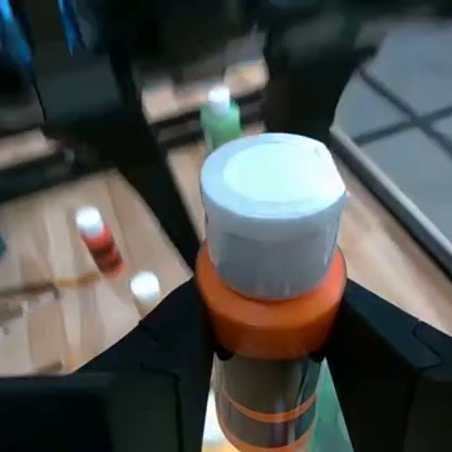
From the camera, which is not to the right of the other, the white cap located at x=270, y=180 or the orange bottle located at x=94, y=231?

the orange bottle

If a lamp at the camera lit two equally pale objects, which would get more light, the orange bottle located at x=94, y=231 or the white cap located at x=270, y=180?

the white cap

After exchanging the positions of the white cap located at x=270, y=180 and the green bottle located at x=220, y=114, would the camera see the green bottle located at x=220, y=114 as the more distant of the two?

no

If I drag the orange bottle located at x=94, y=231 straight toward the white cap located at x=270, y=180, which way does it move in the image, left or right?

right

